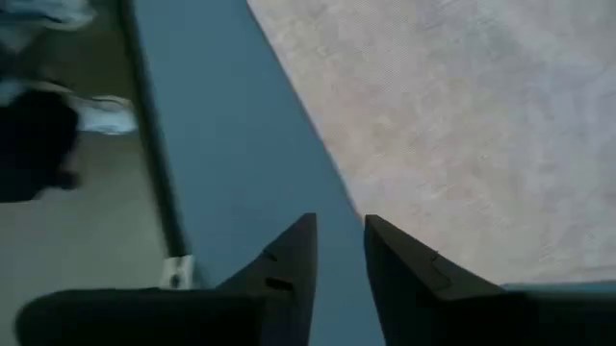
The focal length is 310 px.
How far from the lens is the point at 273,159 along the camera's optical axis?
22.7 centimetres

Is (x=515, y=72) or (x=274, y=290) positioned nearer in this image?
(x=274, y=290)

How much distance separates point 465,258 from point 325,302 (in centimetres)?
10.8

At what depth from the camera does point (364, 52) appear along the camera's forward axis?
21.6cm

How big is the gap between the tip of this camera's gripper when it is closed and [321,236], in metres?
0.126

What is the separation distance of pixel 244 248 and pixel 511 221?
0.196 metres

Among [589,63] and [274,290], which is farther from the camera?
[589,63]

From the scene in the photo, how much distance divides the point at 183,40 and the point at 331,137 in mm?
126

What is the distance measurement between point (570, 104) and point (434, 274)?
0.229 meters

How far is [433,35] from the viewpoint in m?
0.214

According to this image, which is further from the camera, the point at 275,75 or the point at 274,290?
the point at 275,75

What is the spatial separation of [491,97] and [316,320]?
207 mm

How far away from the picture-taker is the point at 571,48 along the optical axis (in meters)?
0.212

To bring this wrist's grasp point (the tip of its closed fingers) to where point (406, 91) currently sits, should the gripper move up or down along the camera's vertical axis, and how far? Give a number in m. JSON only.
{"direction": "up", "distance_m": 0.076}

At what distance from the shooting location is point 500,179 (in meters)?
0.221

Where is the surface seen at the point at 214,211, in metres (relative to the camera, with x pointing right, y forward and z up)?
(-0.070, 0.231, -0.028)

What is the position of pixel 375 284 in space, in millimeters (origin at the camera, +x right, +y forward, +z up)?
(20, 91, -32)

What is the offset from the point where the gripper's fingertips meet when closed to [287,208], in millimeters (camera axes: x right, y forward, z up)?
(-26, 122, -7)

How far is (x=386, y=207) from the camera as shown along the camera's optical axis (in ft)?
0.739

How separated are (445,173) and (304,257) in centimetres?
18.0

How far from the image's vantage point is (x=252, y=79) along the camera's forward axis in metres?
0.222

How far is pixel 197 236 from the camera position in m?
0.233

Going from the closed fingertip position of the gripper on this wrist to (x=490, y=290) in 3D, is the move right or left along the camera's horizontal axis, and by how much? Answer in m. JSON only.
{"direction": "right", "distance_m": 0.024}

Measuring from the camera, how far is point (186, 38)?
0.220 meters

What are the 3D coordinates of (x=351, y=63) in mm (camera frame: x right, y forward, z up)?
(31, 217, 77)
